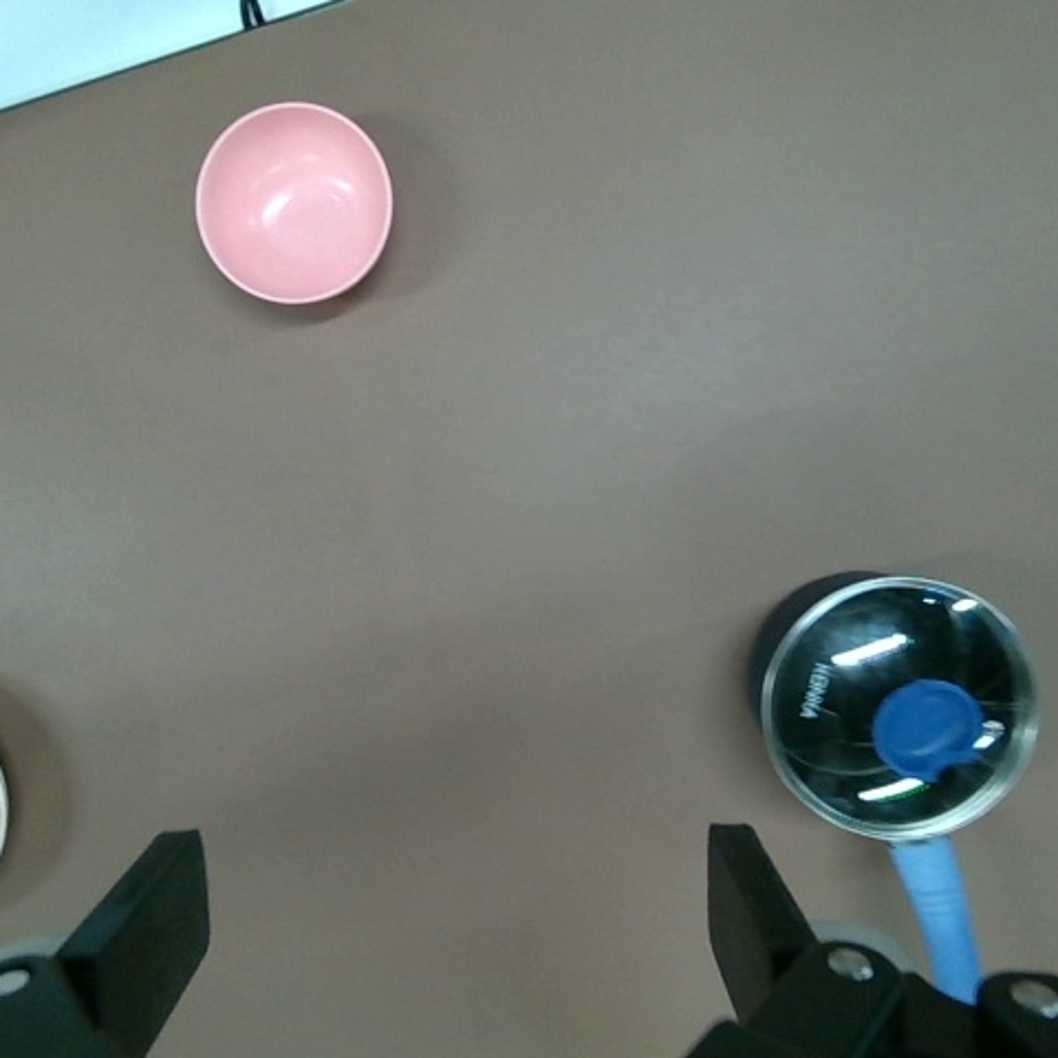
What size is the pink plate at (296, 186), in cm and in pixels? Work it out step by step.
Actual size ≈ 13.8 cm
Opposite edges: (294, 102), (294, 303)
Size in the image = 303 - 102 = 201 px
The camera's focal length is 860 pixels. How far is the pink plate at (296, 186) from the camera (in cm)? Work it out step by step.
Distance = focal length · actual size / size in the image = 860 · 13.8 / 201 = 59.0 cm
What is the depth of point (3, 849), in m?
0.679
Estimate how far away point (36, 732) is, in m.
0.672
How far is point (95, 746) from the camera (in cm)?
67.0
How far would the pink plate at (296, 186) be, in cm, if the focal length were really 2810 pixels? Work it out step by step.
Distance = focal length · actual size / size in the image = 2810 · 13.8 / 201 = 192.9 cm
